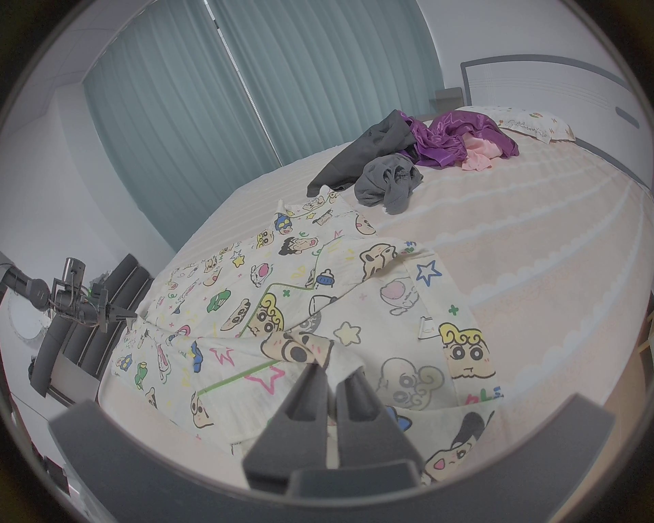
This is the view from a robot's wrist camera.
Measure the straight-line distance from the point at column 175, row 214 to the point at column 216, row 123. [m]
1.102m
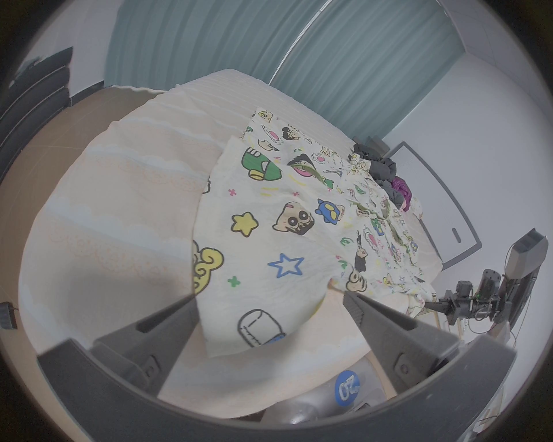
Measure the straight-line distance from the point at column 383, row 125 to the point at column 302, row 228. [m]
2.352m
